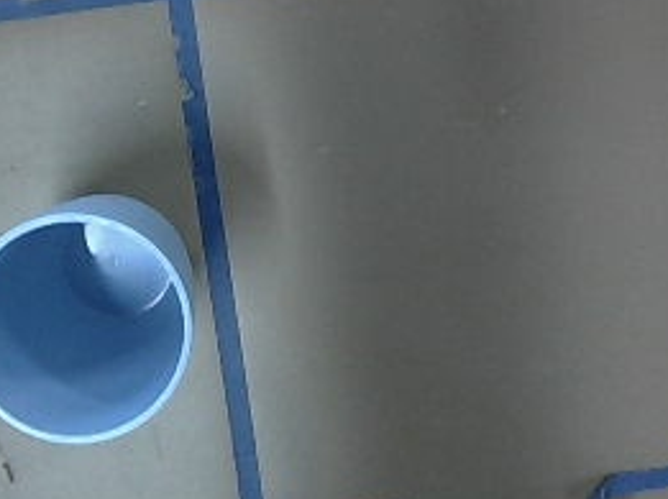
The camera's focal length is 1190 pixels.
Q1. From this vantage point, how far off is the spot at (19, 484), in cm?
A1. Approximately 51.9cm.

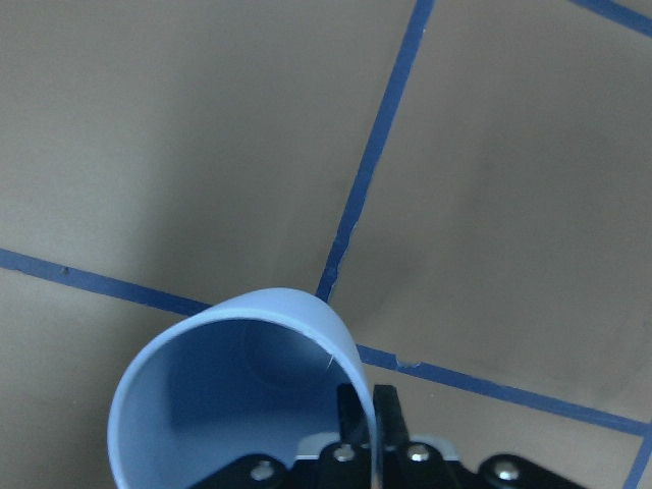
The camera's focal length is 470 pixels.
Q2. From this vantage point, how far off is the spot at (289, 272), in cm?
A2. Approximately 27.0cm.

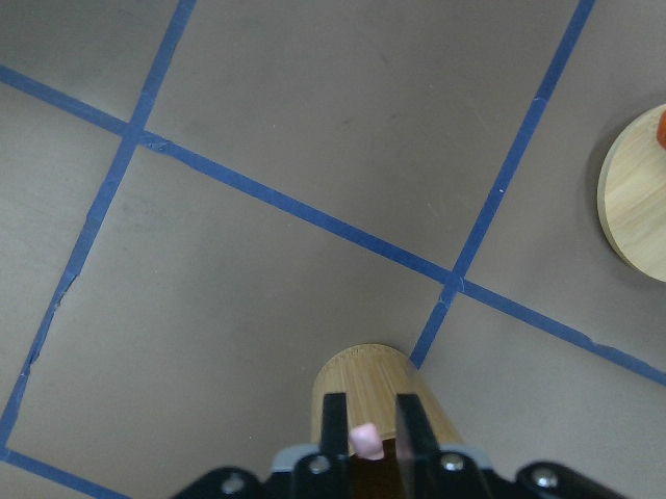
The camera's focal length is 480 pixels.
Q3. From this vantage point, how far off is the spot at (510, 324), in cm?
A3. Approximately 33.9cm.

